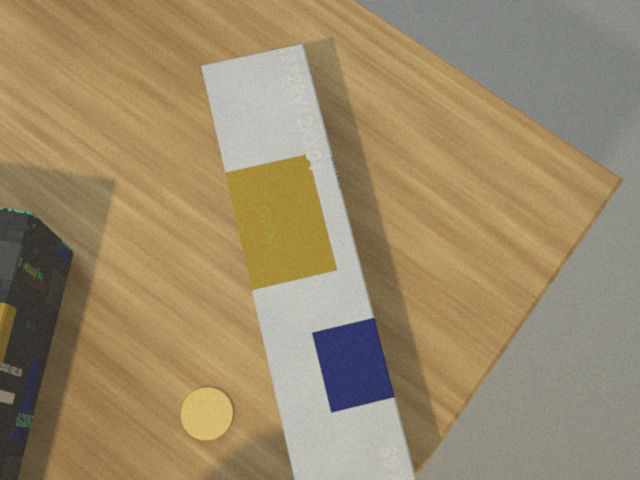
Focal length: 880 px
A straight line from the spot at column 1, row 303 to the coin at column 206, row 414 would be 9.7 centimetres long.
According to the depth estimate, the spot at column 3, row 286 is 32.1 centimetres from the camera.
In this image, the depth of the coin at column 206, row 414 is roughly 36.7 centimetres.
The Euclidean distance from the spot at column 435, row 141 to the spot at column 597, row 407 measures 85.2 centimetres.
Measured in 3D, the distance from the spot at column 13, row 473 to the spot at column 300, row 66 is 20.2 centimetres.
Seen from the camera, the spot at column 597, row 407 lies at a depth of 115.1 centimetres.
